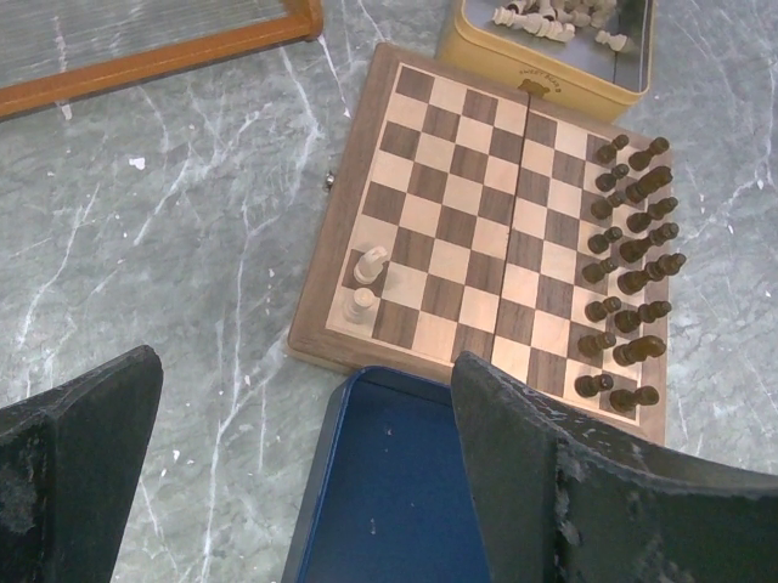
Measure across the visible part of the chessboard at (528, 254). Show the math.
Physical size ~ 28.9 cm
Endpoints: (330, 197), (667, 294)
Size in the image = sqrt((667 - 330)**2 + (294 - 197)**2) = 351 px
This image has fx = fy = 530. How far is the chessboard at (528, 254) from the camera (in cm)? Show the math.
Distance from the camera = focal length * physical size / size in the image = 530 * 28.9 / 351 = 43.6 cm
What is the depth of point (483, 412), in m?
0.12
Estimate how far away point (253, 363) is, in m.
0.37
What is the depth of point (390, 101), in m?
0.44
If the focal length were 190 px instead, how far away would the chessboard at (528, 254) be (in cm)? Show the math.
Distance from the camera = focal length * physical size / size in the image = 190 * 28.9 / 351 = 15.6 cm
